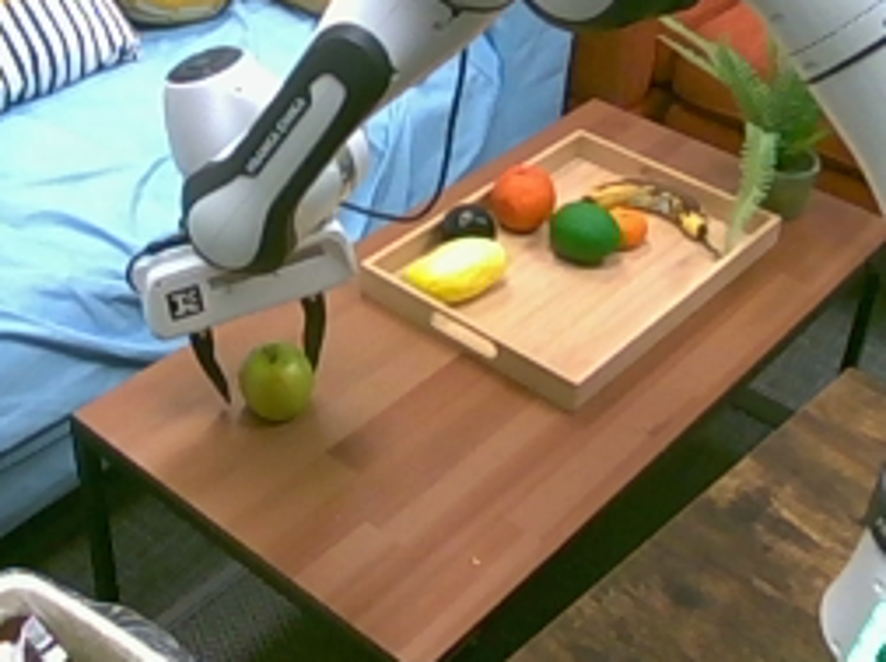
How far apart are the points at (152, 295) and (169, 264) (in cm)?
3.2
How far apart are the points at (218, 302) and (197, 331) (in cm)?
3.7
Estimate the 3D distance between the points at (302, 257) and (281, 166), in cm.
25.7
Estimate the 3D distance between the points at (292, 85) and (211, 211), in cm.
13.1
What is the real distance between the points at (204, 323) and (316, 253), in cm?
12.1
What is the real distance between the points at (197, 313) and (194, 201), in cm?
20.9
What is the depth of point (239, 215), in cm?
106.2
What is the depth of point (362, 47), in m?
0.963
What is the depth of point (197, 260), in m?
1.243
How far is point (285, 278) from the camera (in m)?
1.281
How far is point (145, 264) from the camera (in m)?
1.242
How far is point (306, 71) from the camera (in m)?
0.988
